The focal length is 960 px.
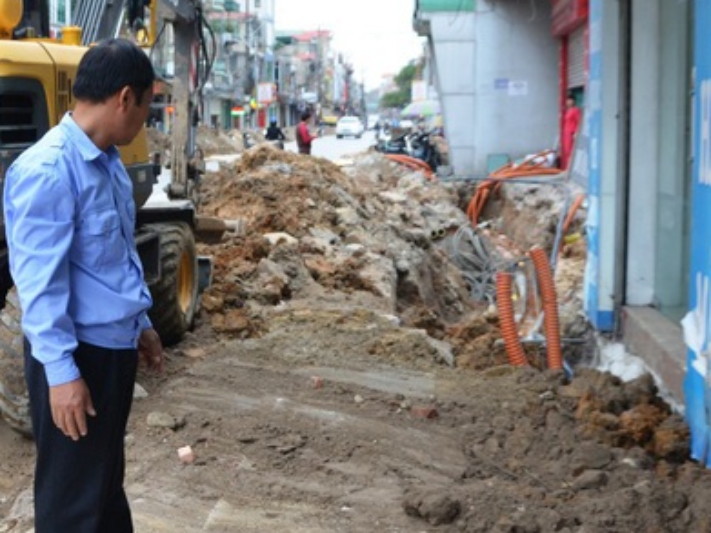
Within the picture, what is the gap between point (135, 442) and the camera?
511 cm

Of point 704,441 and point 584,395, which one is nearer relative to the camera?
point 704,441

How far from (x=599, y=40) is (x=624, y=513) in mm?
4384

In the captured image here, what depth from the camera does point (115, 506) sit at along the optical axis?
328 cm

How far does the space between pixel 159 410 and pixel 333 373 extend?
61.2 inches

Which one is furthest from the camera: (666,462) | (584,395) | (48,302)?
(584,395)

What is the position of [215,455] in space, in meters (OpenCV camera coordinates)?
(-0.73, 0.98, 4.99)

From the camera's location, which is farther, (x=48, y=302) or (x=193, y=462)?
(x=193, y=462)

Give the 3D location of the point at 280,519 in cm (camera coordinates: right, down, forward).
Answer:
(-33, 111, 431)

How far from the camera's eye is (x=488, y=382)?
6.85m

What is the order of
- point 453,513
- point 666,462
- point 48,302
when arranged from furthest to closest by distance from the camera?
1. point 666,462
2. point 453,513
3. point 48,302

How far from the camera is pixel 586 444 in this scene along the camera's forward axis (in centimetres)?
546

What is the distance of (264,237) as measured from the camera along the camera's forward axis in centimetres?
1123

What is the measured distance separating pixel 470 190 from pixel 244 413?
1664 cm

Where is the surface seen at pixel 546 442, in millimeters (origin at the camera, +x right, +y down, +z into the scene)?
(1043, 969, 5557)

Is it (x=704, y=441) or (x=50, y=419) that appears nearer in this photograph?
(x=50, y=419)

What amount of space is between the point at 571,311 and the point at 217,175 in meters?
8.37

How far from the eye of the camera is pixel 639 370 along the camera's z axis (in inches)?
281

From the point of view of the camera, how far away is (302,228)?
41.9ft

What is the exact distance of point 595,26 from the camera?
7855 mm

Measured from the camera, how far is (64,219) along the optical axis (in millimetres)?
2841

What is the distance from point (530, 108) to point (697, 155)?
19.6 meters

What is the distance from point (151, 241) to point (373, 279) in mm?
4699
